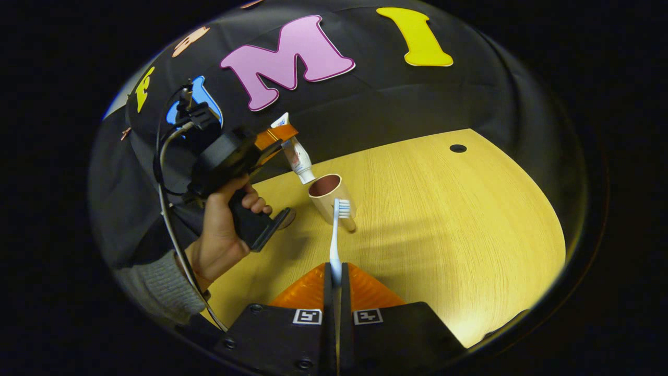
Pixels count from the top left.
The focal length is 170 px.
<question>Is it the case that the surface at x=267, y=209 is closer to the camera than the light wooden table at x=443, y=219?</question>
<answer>Yes</answer>
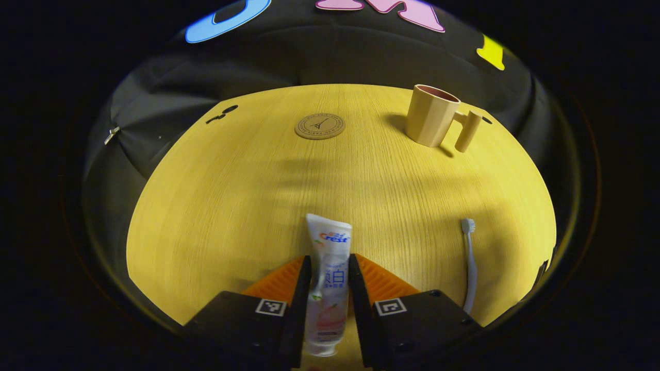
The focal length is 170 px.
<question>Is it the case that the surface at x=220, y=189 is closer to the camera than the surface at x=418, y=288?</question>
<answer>No</answer>
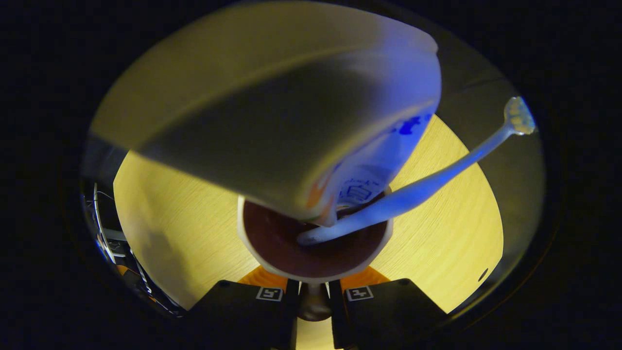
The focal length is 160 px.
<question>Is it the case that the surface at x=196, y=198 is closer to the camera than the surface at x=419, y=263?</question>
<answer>No</answer>
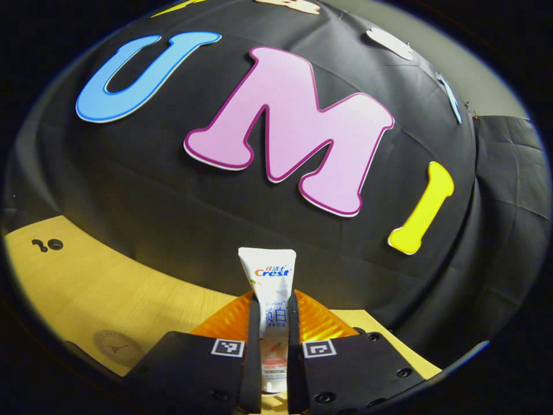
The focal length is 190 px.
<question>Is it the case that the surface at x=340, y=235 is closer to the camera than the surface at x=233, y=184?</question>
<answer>No</answer>
